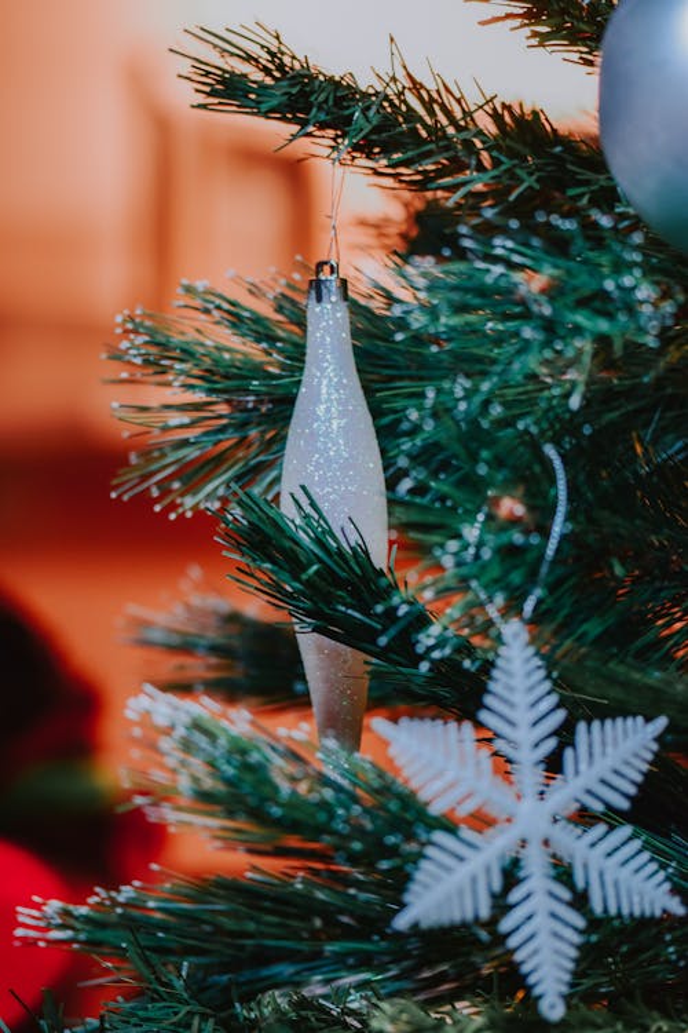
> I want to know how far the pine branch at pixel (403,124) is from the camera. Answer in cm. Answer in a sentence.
The camera sees the pine branch at pixel (403,124) at a depth of 50.2 centimetres.
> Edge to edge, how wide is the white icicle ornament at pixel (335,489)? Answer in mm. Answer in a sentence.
The physical width of the white icicle ornament at pixel (335,489) comes out to 29 millimetres.
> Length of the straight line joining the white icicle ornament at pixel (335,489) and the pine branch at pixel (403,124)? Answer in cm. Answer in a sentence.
The vector from the white icicle ornament at pixel (335,489) to the pine branch at pixel (403,124) has a length of 11.6 centimetres.
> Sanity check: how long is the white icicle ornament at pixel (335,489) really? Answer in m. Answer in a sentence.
In the real world, the longest dimension of the white icicle ornament at pixel (335,489) is about 0.136 metres.
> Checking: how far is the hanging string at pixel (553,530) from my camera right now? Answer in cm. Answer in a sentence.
From the viewpoint of this photo, the hanging string at pixel (553,530) is 41.5 centimetres away.
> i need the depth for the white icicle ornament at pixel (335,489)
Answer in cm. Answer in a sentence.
Measured from the camera, the white icicle ornament at pixel (335,489) is 46.9 centimetres away.
